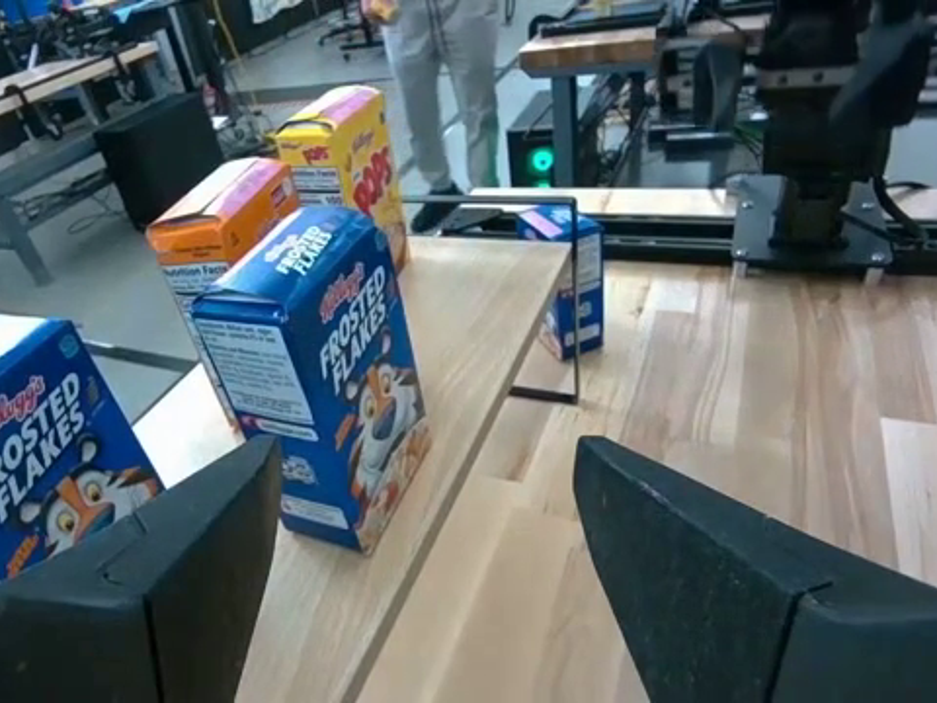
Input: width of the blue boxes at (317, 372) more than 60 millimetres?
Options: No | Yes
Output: Yes
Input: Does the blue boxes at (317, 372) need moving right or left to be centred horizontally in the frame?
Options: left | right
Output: right
